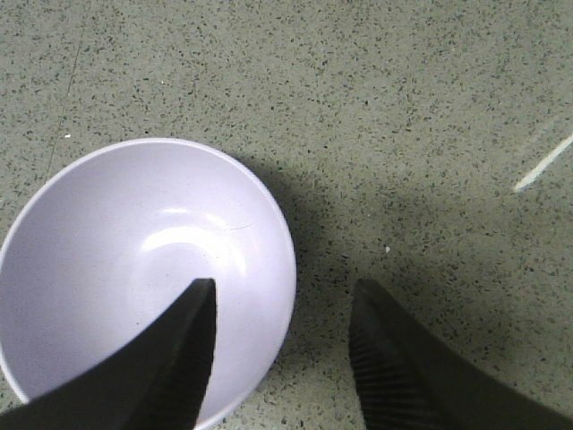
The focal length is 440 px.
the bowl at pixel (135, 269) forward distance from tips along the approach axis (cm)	11.3
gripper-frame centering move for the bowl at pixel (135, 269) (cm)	8.1 to the left, 5.1 down
